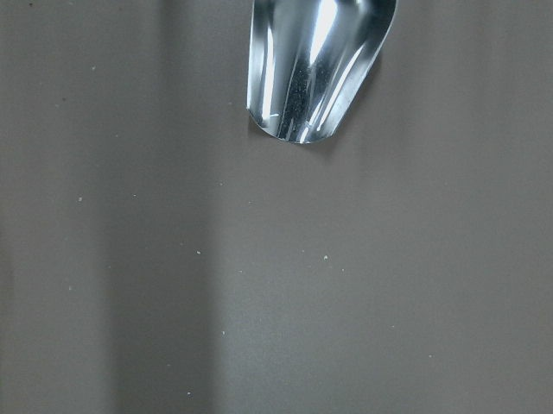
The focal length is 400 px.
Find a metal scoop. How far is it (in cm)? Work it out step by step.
Position in the image: (314, 47)
Edge pixels: (249, 71), (368, 71)
Size in pixels = 368 - 249 = 119 px
Physical size ≈ 8.5 cm
Depth = focal length × physical size / size in pixels = 400 × 8.5 / 119 = 28.6 cm
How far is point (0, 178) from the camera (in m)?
0.317
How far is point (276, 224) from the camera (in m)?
0.322
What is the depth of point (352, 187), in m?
0.320
